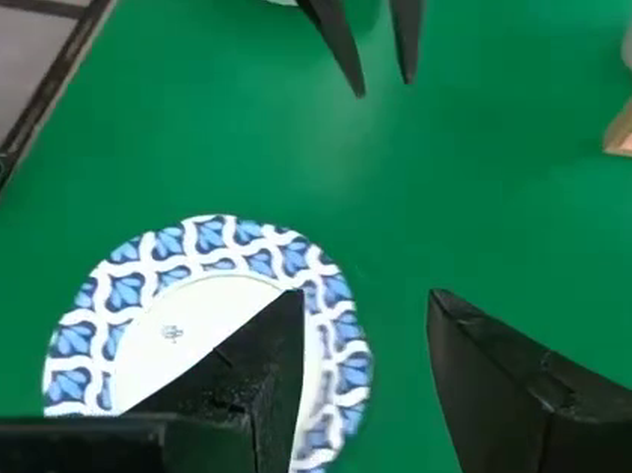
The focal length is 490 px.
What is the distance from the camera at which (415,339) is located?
32.1 cm

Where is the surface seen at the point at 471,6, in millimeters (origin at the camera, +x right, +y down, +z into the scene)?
(157, -232, 487)

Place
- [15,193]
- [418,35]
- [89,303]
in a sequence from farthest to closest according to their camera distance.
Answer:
1. [15,193]
2. [89,303]
3. [418,35]

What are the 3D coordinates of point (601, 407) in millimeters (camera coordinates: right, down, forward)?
(34, 20, 56)

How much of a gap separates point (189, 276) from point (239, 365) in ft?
0.872

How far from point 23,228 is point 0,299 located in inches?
2.17

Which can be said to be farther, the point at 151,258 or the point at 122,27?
the point at 122,27

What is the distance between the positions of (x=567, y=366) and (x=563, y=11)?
53.2 centimetres

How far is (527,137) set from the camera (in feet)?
1.339

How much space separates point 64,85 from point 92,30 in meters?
0.071

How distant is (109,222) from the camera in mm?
366

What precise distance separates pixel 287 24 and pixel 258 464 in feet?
1.535

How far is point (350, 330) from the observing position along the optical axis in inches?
10.75

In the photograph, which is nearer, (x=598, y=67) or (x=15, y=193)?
(x=15, y=193)

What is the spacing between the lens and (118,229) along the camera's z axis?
36.3 cm

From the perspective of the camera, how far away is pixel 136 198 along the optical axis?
0.376 meters

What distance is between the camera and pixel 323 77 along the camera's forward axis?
43.8 cm

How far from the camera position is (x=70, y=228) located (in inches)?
14.30

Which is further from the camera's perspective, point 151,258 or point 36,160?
point 36,160

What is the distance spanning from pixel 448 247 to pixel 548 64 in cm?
22.9

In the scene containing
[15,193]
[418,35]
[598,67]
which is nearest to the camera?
[418,35]

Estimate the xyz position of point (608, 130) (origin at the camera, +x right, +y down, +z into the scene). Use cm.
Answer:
(24.0, -8.7, 39.2)

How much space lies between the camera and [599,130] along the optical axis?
1.355 ft
